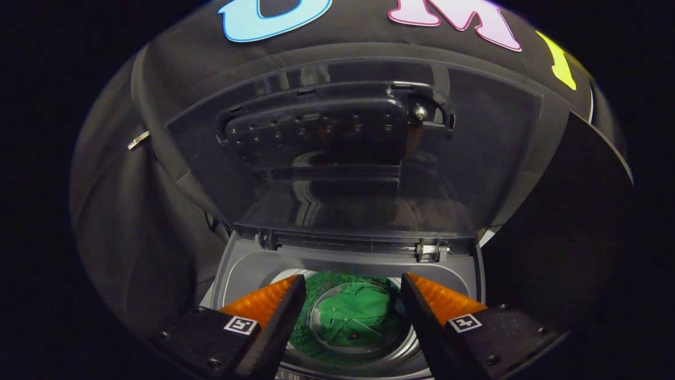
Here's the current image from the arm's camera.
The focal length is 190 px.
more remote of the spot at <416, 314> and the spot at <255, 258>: spot at <255, 258>
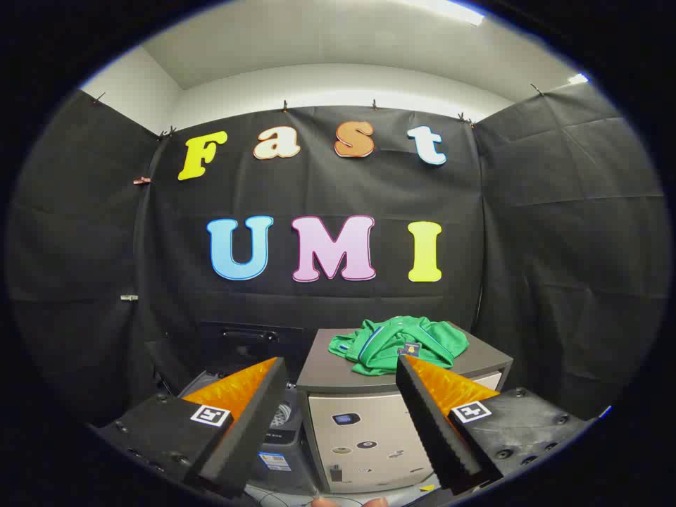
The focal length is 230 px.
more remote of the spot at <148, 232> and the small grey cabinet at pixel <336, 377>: spot at <148, 232>
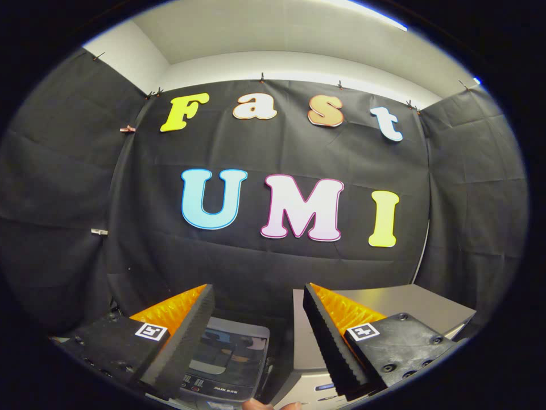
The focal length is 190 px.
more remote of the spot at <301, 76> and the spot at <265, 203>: spot at <301, 76>
